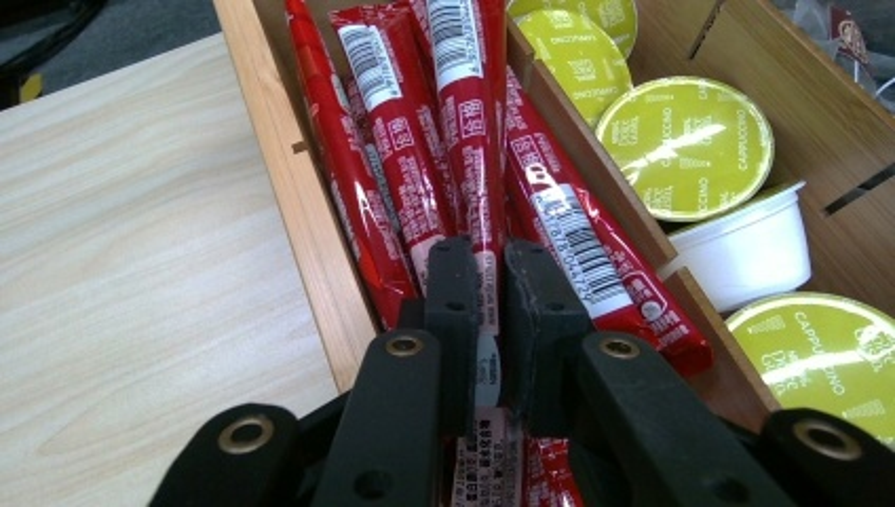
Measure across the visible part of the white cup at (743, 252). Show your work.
Physical span ≈ 2.5 cm
Opposite edges: (731, 213), (758, 297)
Span in the image = √((758 − 731)² + (297 − 213)²) = 88 px
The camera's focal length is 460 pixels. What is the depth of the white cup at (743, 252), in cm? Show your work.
Depth = focal length × physical span / span in the image = 460 × 2.5 / 88 = 13.1 cm
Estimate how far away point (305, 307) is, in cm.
18.5
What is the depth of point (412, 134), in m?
0.127
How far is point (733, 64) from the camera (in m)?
0.147
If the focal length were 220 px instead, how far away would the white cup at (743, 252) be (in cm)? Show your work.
Depth = focal length × physical span / span in the image = 220 × 2.5 / 88 = 6.2 cm
